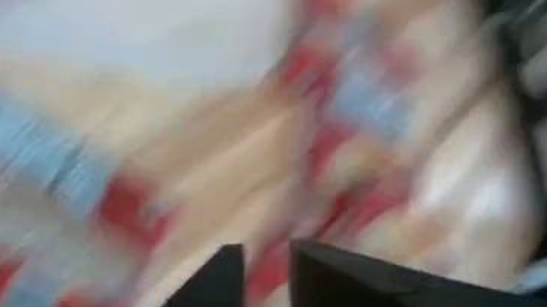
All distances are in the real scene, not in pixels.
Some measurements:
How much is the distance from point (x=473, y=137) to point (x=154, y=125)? 448 mm
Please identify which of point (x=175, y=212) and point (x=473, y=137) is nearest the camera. point (x=175, y=212)
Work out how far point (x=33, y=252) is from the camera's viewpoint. 240 mm
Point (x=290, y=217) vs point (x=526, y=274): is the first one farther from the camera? no
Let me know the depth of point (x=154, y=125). 306 mm
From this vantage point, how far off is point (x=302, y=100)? 422 mm
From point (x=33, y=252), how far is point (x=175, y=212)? 94 mm
